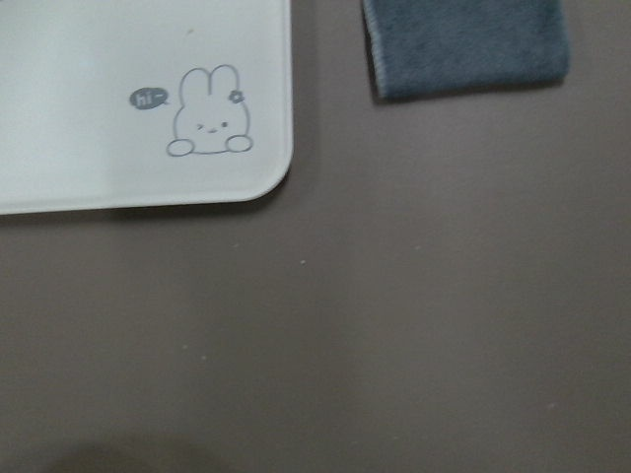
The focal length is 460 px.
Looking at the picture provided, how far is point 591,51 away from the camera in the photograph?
0.306 metres

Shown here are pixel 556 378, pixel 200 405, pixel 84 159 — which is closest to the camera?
pixel 556 378

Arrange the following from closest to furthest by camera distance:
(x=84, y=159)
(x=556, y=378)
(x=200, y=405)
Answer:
(x=556, y=378) < (x=200, y=405) < (x=84, y=159)

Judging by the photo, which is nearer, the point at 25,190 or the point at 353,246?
the point at 353,246

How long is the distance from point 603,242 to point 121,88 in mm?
349

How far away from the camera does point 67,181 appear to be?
329 millimetres

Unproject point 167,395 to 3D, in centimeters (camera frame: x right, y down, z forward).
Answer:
(-10.1, 10.9, 30.9)

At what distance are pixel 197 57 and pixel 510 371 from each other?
304mm

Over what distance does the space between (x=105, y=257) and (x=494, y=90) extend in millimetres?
294

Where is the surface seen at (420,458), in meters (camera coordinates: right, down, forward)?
(0.066, 0.142, 0.290)

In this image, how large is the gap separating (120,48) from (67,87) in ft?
0.162

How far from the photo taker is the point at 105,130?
332 millimetres

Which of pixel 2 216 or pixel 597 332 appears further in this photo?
pixel 2 216

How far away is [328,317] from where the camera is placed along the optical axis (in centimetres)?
30.4

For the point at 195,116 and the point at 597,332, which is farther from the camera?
the point at 195,116

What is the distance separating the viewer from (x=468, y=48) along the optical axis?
0.308 m

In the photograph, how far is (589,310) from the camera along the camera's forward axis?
0.288 meters

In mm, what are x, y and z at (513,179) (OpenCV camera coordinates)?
(130, -37, 301)

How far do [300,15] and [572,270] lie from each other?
25.6 cm

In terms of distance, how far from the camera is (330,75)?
0.322 meters

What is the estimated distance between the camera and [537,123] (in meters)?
0.304

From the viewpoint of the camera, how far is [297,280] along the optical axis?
0.309 m

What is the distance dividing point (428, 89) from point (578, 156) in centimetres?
10.7
